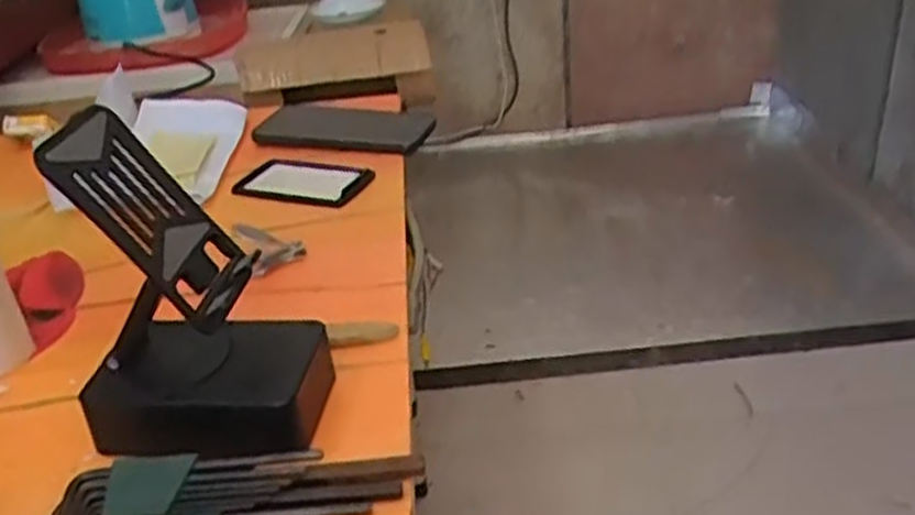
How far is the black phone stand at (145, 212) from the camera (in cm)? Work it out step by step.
Edges: (101, 105), (170, 455)
Physical size: about 18.6 cm
Size in the image = sqrt((170 - 101)^2 + (455 - 105)^2) = 357 px
Focal length: about 880 px
Depth = focal length * physical size / size in the image = 880 * 18.6 / 357 = 45.8 cm
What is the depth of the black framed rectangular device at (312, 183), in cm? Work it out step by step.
Edges: (242, 177), (363, 190)
Physical size: about 10.5 cm
Size in the image = sqrt((363 - 242)^2 + (190 - 177)^2) = 122 px
Depth = focal length * physical size / size in the image = 880 * 10.5 / 122 = 75.7 cm
